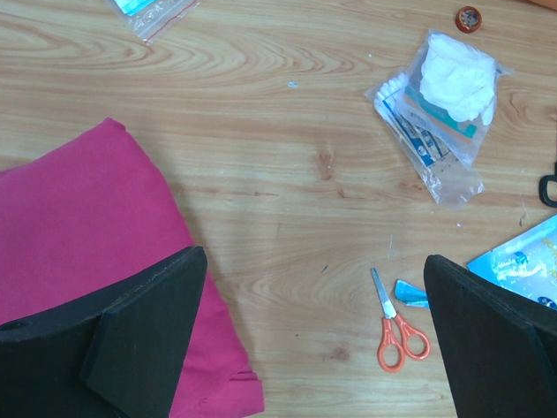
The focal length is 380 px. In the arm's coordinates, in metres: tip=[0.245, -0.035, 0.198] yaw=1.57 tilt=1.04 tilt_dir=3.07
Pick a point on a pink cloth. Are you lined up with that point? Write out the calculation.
Pink cloth: at (59, 224)
Where the gripper would land if lowered straight down: (286, 266)
Gap right in the picture ≈ -0.161 m
Gap up in the picture ≈ 0.023 m
Picture right, in the arm's axes = (cos(yaw), sin(yaw)) = (cos(1.57), sin(1.57)) = (0.001, 1.000)
Picture up, in the arm's axes = (-sin(yaw), cos(yaw)) = (-1.000, 0.001)
Move = gap right * picture right + gap up * picture up = -0.161 * (0.001, 1.000) + 0.023 * (-1.000, 0.001) = (-0.023, -0.161) m
New position = tip + move = (0.245, -0.035) + (-0.023, -0.161) = (0.222, -0.196) m
Distance to move = sqrt((-0.023)^2 + (-0.161)^2) = 0.163 m
Lined up (within 0.02 m)? 0.163 >= 0.02, so no
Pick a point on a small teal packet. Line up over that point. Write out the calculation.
Small teal packet: at (556, 265)
Where the gripper would land if lowered straight down: (286, 266)
Gap right in the picture ≈ 0.253 m
Gap up in the picture ≈ 0.005 m
Picture right, in the arm's axes = (cos(yaw), sin(yaw)) = (cos(1.57), sin(1.57)) = (0.001, 1.000)
Picture up, in the arm's axes = (-sin(yaw), cos(yaw)) = (-1.000, 0.001)
Move = gap right * picture right + gap up * picture up = 0.253 * (0.001, 1.000) + 0.005 * (-1.000, 0.001) = (-0.005, 0.253) m
New position = tip + move = (0.245, -0.035) + (-0.005, 0.253) = (0.240, 0.218) m
Distance to move = sqrt((-0.005)^2 + 0.253^2) = 0.253 m
Lined up to begin with (within 0.02 m)? 0.253 >= 0.02, so no
